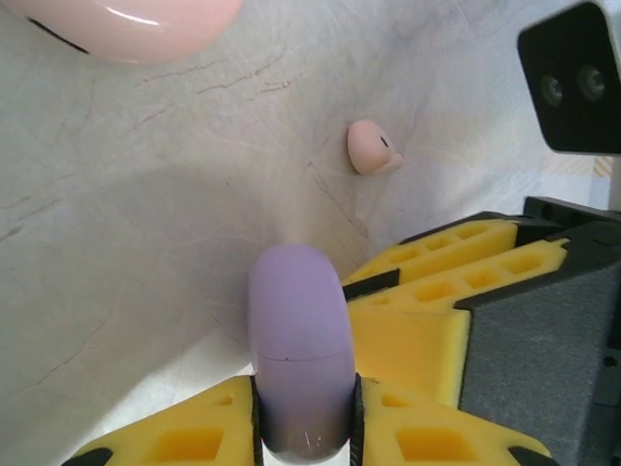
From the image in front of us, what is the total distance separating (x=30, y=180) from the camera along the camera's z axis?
2.85 inches

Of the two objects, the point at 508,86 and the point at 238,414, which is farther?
the point at 508,86

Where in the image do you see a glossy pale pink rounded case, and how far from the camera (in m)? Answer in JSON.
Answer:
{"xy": [116, 20], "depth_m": 0.063}

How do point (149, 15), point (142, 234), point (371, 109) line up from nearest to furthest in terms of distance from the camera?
point (149, 15)
point (142, 234)
point (371, 109)

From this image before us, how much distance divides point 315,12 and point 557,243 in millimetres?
90

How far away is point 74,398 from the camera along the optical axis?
0.084 m

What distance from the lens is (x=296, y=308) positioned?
7.9cm

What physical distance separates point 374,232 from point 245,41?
0.275 feet

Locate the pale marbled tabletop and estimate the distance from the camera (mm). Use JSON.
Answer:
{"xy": [127, 220], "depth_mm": 87}

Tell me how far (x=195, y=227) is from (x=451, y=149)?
5.60 inches

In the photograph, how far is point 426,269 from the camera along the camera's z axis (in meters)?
0.134

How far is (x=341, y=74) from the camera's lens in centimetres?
13.1

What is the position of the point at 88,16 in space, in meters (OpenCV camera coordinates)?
(-0.033, -0.032, 0.062)

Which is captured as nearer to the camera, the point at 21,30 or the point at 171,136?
the point at 21,30

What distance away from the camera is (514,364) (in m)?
0.097

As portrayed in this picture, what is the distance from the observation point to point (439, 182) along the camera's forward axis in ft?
0.644

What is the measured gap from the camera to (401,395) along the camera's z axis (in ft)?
0.257

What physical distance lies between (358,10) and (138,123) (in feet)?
0.271

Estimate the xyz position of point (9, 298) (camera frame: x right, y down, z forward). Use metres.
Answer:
(-0.053, 0.011, 0.072)
